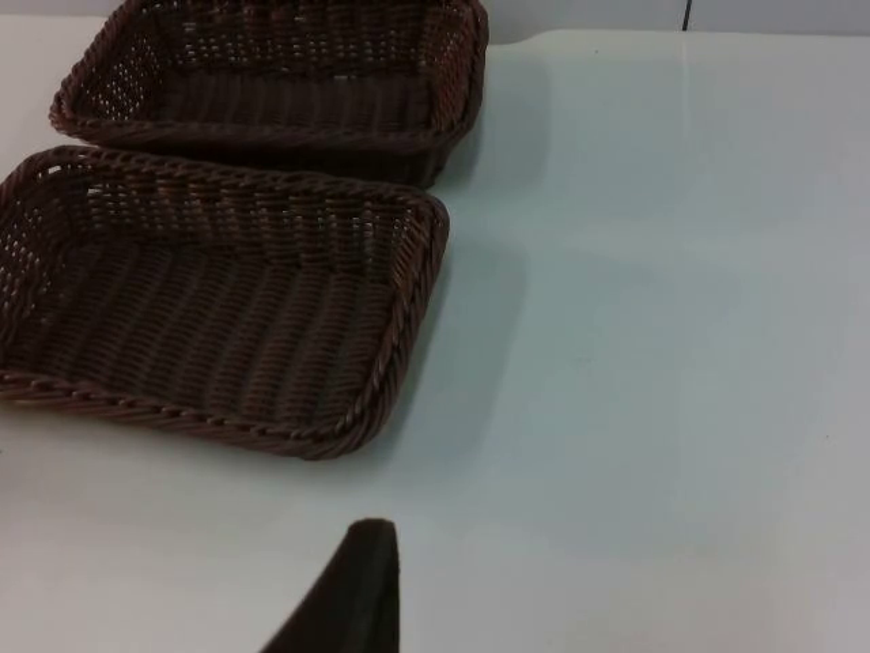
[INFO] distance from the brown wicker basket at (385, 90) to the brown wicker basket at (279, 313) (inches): 9.3
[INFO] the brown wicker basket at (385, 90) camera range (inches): 25.7
